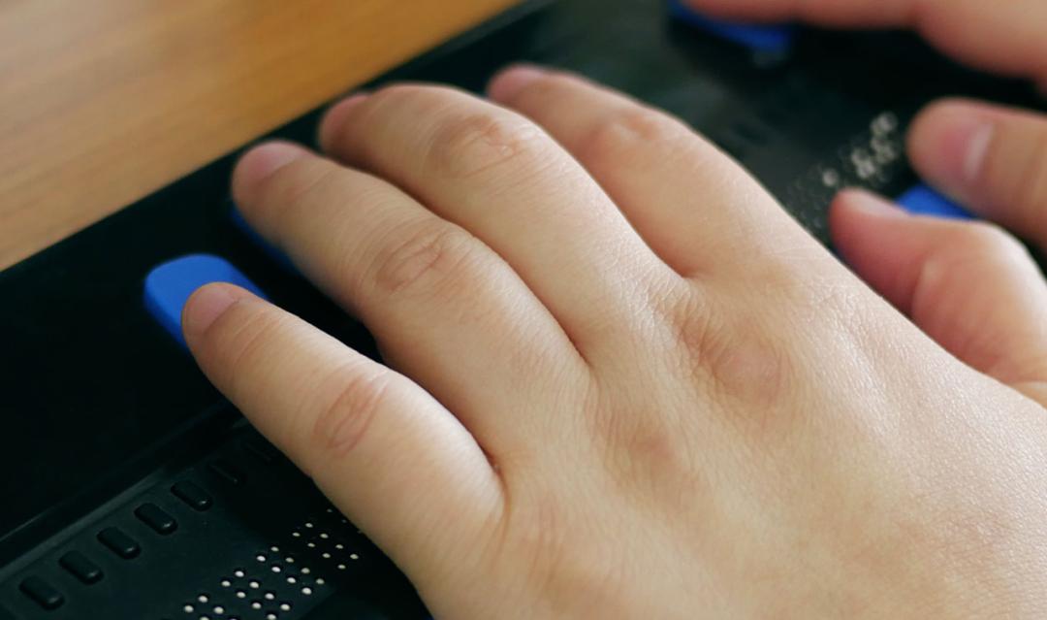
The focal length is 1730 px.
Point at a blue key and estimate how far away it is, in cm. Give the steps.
Pixel: (183, 285)
Edge pixels: (145, 306), (233, 266)
Apparent size = sqrt((233 - 145)^2 + (306 - 266)^2) = 97 px
True size: about 1.6 cm
Distance = focal length * true size / apparent size = 1730 * 1.6 / 97 = 28.5 cm
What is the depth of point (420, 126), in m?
0.30
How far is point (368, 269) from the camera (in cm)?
28.5
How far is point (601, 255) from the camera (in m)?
0.28
